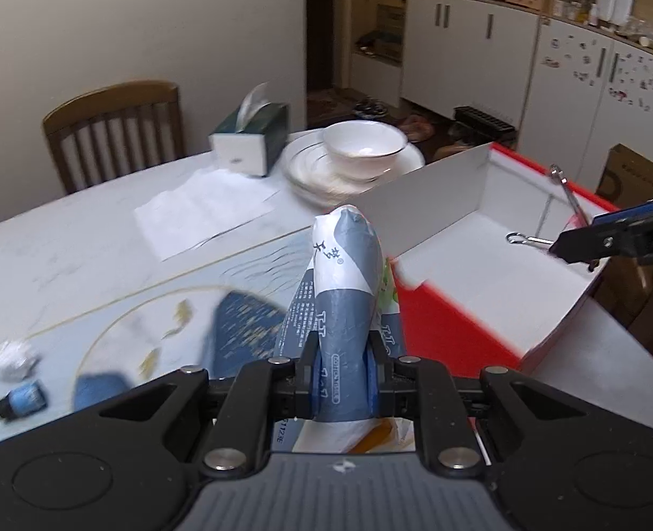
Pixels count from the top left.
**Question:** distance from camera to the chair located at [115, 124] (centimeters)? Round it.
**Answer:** From the viewpoint of this photo, the chair located at [115, 124] is 109 centimeters away.

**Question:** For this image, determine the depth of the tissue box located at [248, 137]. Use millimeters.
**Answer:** Looking through the camera, the tissue box located at [248, 137] is about 570 millimeters away.

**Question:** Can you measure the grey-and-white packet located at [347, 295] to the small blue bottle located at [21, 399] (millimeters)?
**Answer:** The real-world distance between the grey-and-white packet located at [347, 295] and the small blue bottle located at [21, 399] is approximately 354 millimeters.

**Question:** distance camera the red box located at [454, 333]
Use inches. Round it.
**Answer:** From the lens, the red box located at [454, 333] is about 11 inches away.

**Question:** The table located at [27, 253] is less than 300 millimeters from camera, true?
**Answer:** nope

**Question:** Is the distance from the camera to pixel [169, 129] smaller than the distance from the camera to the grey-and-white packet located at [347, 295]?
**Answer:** nope

